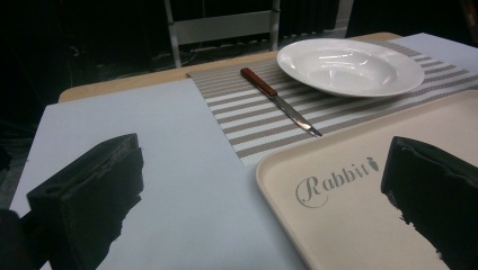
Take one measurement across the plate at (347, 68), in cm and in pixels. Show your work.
Actual span ≈ 20.4 cm
Opposite edges: (277, 59), (422, 77)
Span in pixels = sqrt((422 - 277)^2 + (77 - 59)^2) = 146 px
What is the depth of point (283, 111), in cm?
33.4
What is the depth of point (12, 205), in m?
0.22
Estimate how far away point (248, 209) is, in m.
0.22
